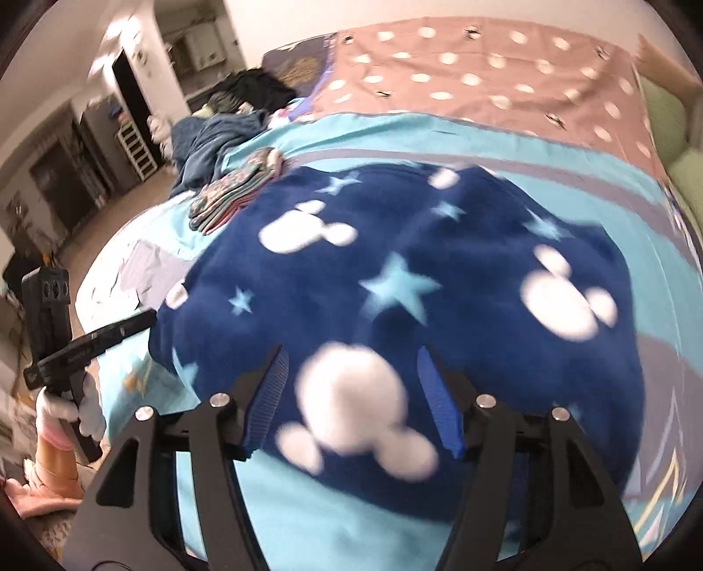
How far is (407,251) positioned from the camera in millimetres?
197

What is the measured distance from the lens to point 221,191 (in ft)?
1.598

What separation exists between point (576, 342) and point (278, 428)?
190 mm

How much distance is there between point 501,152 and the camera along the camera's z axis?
57.5cm

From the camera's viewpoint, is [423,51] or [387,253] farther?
[423,51]

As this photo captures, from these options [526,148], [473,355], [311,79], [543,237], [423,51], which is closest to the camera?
[473,355]

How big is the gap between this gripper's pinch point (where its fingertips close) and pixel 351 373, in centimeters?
2.1

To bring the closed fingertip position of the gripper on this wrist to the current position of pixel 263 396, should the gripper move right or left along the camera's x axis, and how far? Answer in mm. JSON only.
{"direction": "left", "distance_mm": 31}

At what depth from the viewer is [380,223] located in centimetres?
23.1

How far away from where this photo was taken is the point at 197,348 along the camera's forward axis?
190 millimetres

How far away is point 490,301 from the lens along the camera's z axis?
0.158m

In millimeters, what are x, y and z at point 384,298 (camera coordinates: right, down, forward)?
(21, 12, 174)

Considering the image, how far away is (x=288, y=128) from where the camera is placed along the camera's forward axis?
2.756 feet

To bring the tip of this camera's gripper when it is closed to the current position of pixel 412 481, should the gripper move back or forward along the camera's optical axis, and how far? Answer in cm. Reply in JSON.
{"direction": "back", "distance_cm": 2.0}

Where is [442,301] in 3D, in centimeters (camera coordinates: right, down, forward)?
(5.7, 1.4, 16.4)

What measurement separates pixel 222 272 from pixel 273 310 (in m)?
0.081

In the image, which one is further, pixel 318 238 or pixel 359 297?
pixel 318 238

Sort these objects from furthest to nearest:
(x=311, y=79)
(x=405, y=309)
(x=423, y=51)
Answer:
(x=311, y=79), (x=423, y=51), (x=405, y=309)

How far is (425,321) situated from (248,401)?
0.373 feet

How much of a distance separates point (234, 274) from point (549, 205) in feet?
1.256

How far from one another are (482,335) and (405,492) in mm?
99

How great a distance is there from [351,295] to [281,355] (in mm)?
81

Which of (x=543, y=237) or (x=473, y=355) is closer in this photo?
(x=473, y=355)

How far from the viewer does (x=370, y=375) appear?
0.461ft

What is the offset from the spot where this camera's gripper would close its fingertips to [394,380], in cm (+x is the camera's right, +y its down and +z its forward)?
(2.2, 1.7, 0.7)

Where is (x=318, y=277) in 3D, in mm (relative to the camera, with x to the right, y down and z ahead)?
(-24, -2, 201)

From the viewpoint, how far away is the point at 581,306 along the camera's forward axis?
0.137 meters
